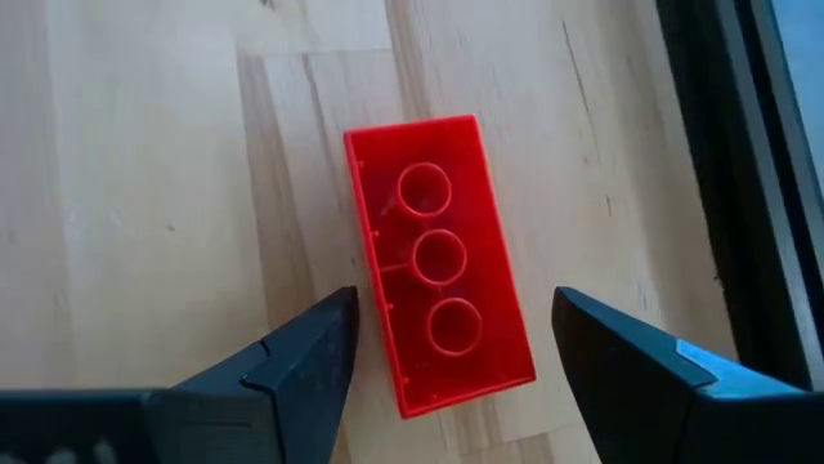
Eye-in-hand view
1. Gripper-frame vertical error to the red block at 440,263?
Up by 1.6 centimetres.
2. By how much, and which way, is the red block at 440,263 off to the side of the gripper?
Left by 0.6 centimetres.
